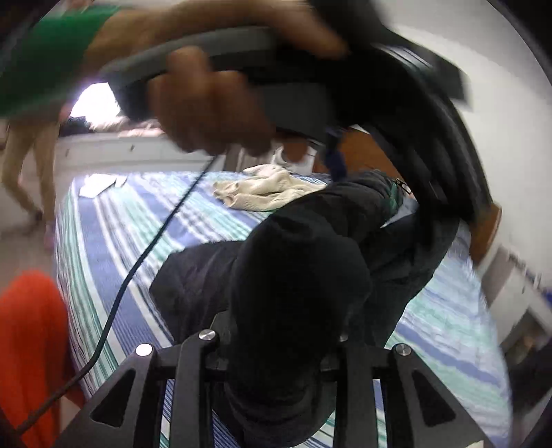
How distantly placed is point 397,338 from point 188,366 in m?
0.47

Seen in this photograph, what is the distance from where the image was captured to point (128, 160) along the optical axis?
144.4 centimetres

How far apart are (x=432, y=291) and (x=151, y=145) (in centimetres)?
217.5

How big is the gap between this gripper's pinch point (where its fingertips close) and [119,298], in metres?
0.26

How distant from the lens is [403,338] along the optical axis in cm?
37.4

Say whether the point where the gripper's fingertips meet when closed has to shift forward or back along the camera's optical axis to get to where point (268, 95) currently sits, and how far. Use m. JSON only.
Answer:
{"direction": "back", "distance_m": 0.041}

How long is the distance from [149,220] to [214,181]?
1.536 feet

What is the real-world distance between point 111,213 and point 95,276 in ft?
0.86

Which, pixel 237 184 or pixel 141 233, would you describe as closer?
pixel 141 233

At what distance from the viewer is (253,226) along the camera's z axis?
63.3 cm

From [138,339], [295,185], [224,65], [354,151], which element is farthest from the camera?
[354,151]

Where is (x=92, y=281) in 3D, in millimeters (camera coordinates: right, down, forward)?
(-303, 73, 256)

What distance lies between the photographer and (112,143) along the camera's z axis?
4.096 feet

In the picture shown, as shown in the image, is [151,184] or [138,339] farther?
[151,184]

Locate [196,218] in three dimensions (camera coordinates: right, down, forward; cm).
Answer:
(-21.7, -5.3, 56.7)

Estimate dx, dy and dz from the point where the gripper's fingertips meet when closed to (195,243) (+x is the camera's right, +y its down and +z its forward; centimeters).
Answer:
(-18.2, -2.3, 34.4)

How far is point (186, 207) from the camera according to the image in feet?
1.99

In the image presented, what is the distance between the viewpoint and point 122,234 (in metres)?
0.40

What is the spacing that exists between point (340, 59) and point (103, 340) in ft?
1.13

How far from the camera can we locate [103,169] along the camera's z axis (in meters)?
1.29

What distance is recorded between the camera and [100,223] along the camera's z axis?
400mm

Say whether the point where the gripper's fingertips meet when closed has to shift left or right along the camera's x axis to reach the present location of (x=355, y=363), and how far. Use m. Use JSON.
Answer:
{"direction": "right", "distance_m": 0.026}

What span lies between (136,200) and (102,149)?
1300mm

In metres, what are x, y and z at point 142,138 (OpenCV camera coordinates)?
(-1.137, -0.858, 1.444)

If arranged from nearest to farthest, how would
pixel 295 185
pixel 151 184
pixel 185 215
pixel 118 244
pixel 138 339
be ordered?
1. pixel 138 339
2. pixel 118 244
3. pixel 185 215
4. pixel 151 184
5. pixel 295 185

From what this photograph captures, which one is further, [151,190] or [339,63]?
[151,190]

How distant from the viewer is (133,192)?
58.4 cm
